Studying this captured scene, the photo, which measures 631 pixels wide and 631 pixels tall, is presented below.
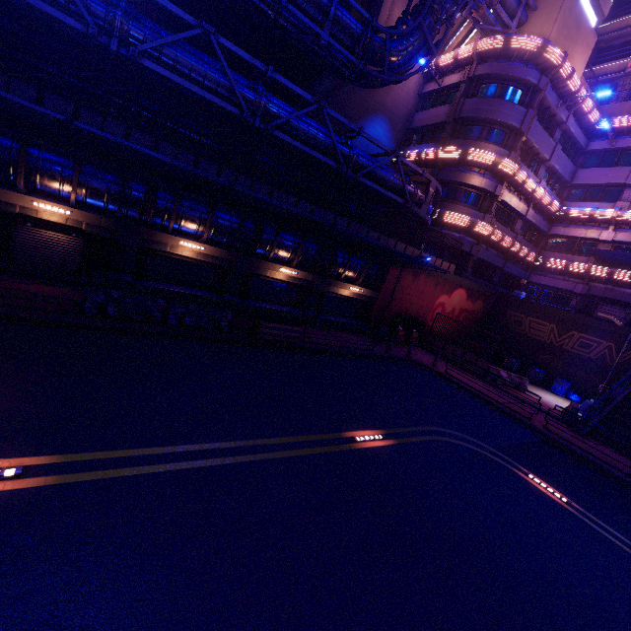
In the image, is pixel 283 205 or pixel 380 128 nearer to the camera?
pixel 283 205

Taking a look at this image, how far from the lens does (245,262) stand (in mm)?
15953

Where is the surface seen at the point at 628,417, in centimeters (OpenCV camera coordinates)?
(1591, 519, 1603)

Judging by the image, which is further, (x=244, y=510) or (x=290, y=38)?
(x=290, y=38)

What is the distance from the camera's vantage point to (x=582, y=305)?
90.2ft

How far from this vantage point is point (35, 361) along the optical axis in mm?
7641

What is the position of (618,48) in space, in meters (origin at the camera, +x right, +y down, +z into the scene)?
(33.03, -29.06, 34.38)

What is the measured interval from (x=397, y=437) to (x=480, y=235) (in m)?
21.4

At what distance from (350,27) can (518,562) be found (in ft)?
76.1

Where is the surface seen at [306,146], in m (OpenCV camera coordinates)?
(-0.43, -7.67, 14.32)

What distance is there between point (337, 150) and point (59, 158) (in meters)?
11.2

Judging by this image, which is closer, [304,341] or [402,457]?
[402,457]

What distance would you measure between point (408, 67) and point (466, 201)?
10.2 m

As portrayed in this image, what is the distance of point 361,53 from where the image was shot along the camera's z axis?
17.5 metres

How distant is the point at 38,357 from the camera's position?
7.83m

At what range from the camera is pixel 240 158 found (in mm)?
15633

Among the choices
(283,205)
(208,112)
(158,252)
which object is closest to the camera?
(283,205)

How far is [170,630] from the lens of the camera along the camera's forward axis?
3590mm

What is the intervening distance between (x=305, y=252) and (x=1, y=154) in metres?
12.5

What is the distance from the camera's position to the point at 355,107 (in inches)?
1019

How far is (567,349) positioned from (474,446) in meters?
19.1

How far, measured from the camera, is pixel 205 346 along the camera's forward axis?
38.5 feet

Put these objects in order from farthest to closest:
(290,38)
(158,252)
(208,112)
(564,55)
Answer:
(564,55), (290,38), (158,252), (208,112)
